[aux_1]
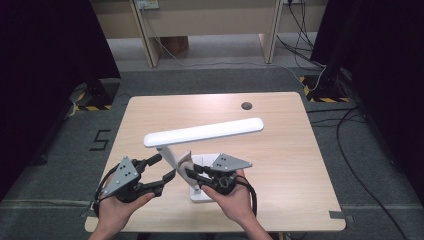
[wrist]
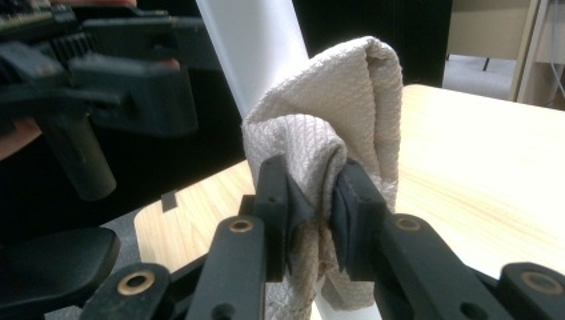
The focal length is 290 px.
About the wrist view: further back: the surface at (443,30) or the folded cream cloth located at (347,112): surface at (443,30)
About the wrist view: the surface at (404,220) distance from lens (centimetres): 7.1
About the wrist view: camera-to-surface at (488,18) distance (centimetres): 140.7
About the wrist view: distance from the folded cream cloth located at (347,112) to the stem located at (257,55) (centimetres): 3.8
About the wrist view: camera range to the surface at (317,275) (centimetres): 9.6
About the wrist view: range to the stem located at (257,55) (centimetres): 10.3
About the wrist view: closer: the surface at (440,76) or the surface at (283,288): surface at (283,288)
